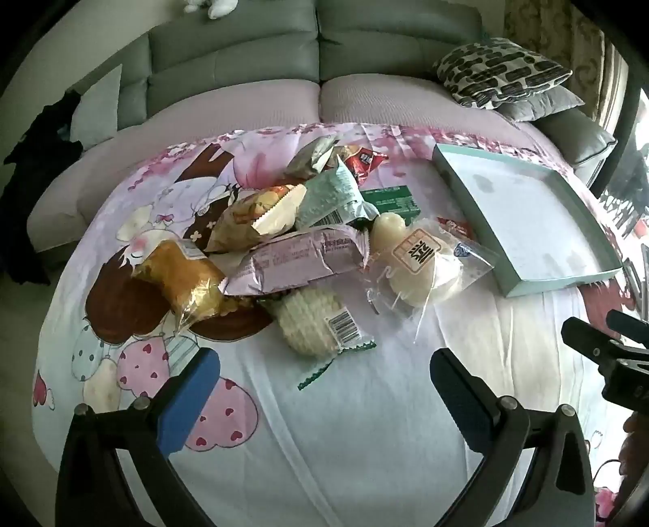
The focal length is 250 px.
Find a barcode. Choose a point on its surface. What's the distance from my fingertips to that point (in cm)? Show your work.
Where the fingertips would meet: at (323, 344), depth: about 13.1 cm
Barcode: at (343, 326), depth: about 16.9 cm
Forward = object depth - fingertip depth = 16.9 - 13.1 = 3.8 cm
Right of the fingertips: about 1.4 cm
Down from the fingertips: about -0.2 cm
Straight-line distance = sqrt(forward^2 + right^2 + down^2) = sqrt(3.8^2 + 1.4^2 + (-0.2)^2) = 4.1 cm
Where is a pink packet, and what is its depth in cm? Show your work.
Position in the image: (296, 258)
Opposite edges: (286, 234), (300, 286)
Span in pixels = sqrt((300 - 286)^2 + (286 - 234)^2) = 54 px
Actual span: about 3.8 cm
Depth = focal length * actual span / span in pixels = 250 * 3.8 / 54 = 17.6 cm
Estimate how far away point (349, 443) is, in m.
0.140
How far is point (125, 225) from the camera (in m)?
0.258
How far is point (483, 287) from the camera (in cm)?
19.9
